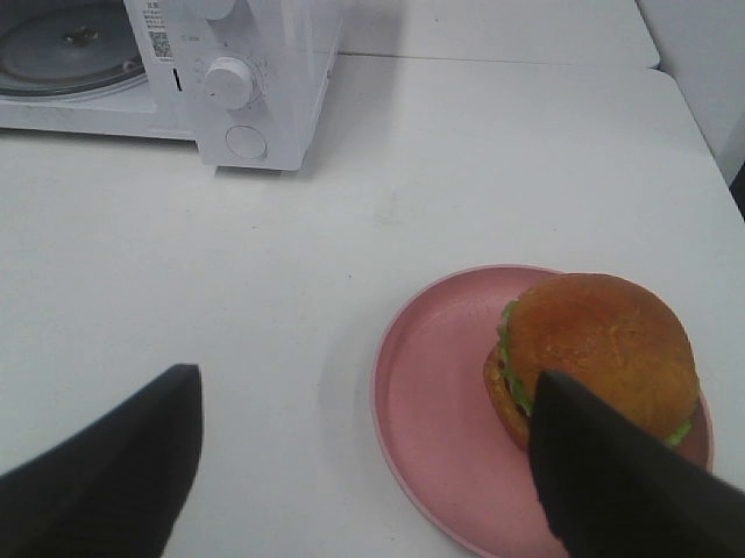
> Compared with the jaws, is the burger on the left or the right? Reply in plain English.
The burger lies to the gripper's right.
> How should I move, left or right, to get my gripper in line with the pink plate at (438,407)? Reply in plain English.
In this image, the pink plate sits on the gripper's right.
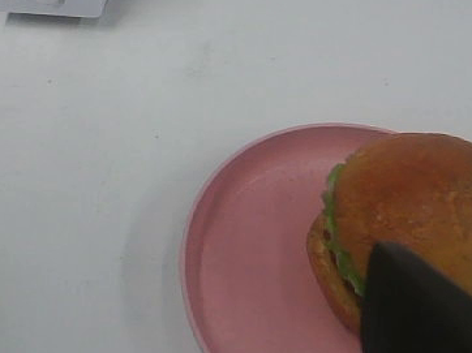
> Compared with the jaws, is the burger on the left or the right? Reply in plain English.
The burger lies to the gripper's right.
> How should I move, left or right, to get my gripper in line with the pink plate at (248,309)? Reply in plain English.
In this image, the pink plate sits on the gripper's right.
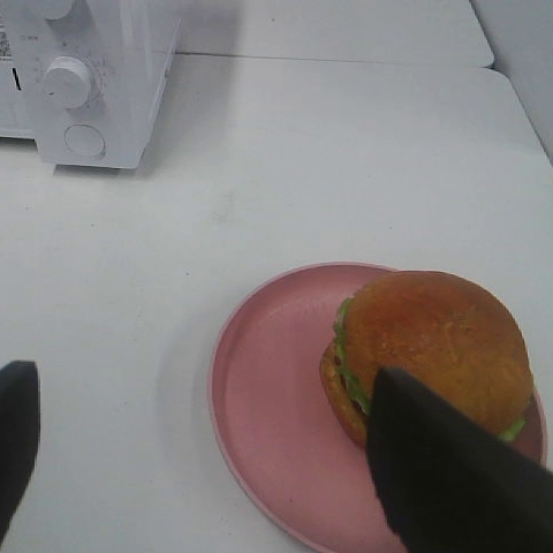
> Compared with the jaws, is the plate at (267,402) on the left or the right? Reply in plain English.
The plate at (267,402) lies to the gripper's right.
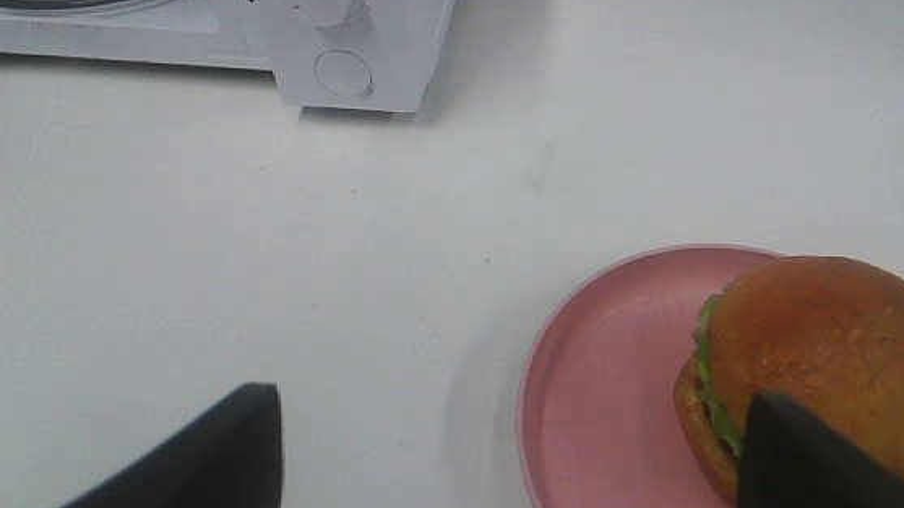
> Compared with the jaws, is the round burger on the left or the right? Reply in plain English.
The round burger lies to the gripper's right.
